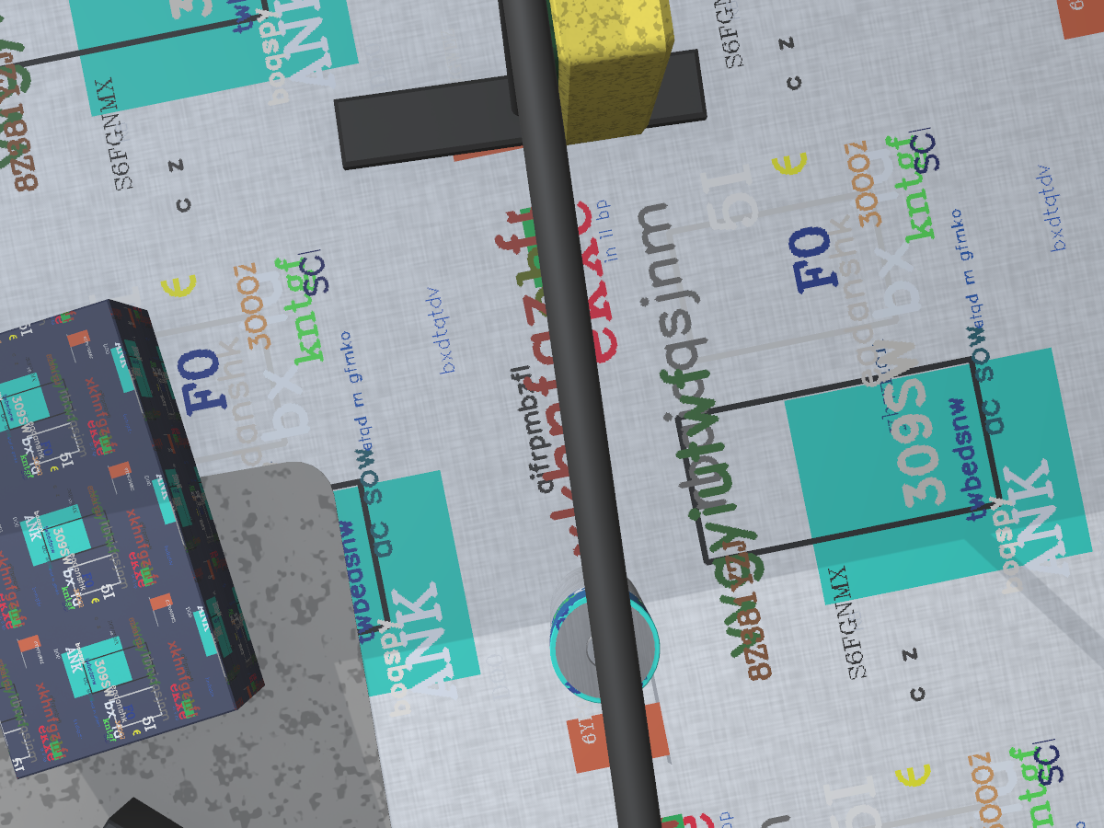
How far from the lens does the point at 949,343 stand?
0.748 metres

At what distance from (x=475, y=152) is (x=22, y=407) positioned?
221mm

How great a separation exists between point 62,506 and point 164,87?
19.5 cm

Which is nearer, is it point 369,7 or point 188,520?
point 188,520

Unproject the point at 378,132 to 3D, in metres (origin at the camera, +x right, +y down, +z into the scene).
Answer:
(-0.075, -0.122, 0.736)

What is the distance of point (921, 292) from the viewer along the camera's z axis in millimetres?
748

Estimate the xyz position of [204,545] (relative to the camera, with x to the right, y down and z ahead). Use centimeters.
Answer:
(-14.6, 5.5, 71.3)

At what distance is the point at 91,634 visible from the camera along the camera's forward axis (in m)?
0.678

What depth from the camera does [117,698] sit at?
67.8 cm

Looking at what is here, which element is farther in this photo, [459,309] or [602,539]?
[459,309]

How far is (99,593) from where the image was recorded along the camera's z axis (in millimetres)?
678

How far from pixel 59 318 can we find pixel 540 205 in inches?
16.54

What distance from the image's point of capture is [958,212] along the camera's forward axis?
0.748m

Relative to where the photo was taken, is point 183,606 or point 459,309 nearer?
point 183,606

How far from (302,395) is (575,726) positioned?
0.189m

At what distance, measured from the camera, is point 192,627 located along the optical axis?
67.8 cm

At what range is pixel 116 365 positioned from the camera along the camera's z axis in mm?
679
